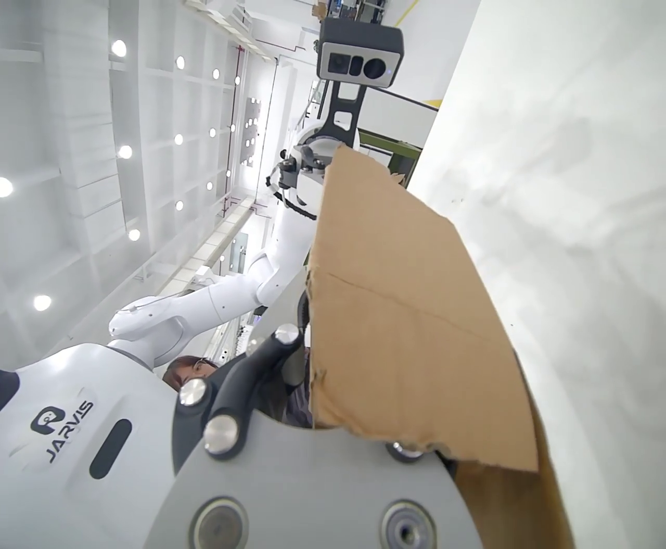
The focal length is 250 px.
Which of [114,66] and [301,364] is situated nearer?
[301,364]

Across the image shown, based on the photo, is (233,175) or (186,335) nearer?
(186,335)

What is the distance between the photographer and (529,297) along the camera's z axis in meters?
0.226

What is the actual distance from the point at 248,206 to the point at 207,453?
7.385 m

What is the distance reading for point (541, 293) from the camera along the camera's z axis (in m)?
0.214

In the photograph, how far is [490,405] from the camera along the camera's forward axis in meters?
0.063

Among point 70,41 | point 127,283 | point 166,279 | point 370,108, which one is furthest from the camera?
point 166,279

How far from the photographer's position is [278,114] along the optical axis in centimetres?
645.3

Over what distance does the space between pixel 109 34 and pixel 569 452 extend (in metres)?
6.131

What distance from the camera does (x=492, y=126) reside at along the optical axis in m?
0.319

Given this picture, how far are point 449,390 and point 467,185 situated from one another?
1.222 ft

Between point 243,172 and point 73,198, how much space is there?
4.076m

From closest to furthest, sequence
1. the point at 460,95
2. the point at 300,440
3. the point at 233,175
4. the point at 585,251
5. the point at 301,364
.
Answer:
the point at 300,440 → the point at 301,364 → the point at 585,251 → the point at 460,95 → the point at 233,175

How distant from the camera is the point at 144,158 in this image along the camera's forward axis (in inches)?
183.83

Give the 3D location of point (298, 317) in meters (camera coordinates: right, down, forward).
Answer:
(-0.009, 0.020, 0.092)

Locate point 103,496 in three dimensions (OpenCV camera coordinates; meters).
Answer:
(-0.251, 0.270, 0.250)

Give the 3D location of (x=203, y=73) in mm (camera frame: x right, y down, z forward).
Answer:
(-2728, -4329, 5444)

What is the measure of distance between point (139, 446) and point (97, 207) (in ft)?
17.658

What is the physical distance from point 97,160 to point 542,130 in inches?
222.03

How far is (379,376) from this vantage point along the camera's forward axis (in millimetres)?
65

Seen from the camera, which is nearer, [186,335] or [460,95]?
[460,95]

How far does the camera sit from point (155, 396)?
1.186ft

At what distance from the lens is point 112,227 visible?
4.433 metres
